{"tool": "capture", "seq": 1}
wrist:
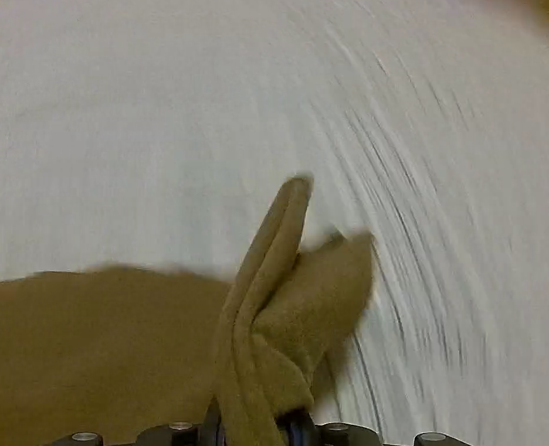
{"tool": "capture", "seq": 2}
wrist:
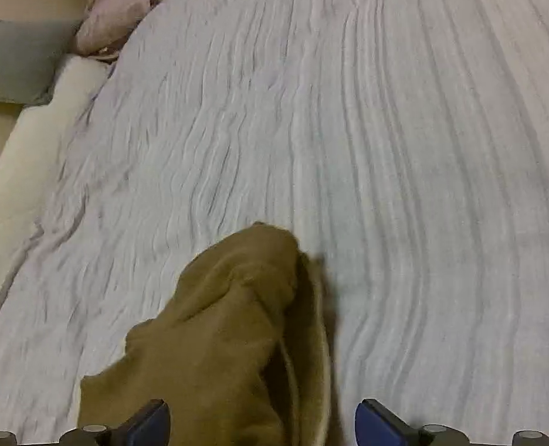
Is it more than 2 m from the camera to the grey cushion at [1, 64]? no
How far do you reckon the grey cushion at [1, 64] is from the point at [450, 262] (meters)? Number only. 1.487
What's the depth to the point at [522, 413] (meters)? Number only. 0.152
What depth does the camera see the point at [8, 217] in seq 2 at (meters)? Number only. 1.038
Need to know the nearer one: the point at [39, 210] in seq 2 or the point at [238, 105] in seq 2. point at [238, 105] in seq 2
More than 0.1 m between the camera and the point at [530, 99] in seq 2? yes
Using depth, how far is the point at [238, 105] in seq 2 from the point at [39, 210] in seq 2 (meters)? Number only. 0.814
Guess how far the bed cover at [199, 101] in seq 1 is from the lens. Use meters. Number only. 0.336
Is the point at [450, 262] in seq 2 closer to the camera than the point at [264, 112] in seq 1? yes
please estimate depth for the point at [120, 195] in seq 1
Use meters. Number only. 0.261
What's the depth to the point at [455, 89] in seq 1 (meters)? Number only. 0.390
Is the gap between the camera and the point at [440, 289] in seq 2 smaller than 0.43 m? yes
